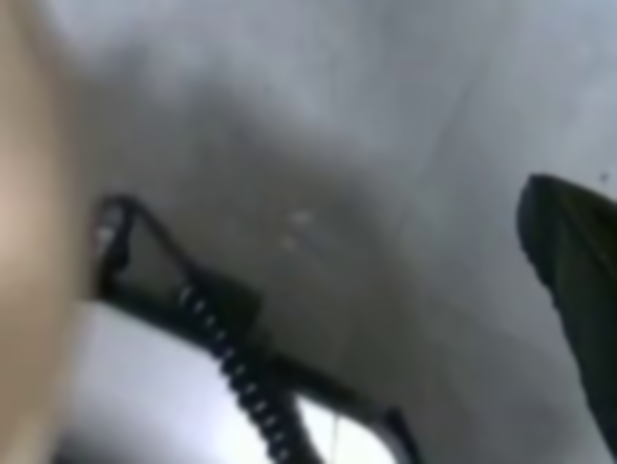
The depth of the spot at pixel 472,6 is 66.9 cm.
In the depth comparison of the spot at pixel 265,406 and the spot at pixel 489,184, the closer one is the spot at pixel 265,406.
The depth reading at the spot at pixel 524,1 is 66.5 cm.
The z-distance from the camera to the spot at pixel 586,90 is 67.0 cm.
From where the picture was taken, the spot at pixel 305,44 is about 68.1 cm away.
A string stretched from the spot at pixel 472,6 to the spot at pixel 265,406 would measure 36.1 cm.
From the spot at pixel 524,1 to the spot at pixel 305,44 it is 15.5 cm.
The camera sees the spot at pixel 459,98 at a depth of 67.6 cm.
